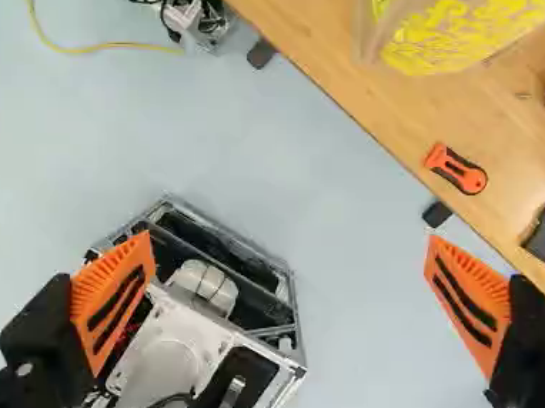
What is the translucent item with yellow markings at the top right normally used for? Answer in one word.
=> Carrying
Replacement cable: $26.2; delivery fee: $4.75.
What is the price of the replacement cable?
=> The replacement cable costs $26.2.
From the camera, how far is pixel <234, 90>?
=> It's roughly 1.18 meters from the lens.
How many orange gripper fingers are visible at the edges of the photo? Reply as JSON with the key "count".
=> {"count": 2}
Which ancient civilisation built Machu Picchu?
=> The Inca
please estimate depth for pixel <452, 77>
=> 0.52 meters from the camera.
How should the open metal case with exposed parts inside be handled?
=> Gently, avoiding the exposed parts inside.
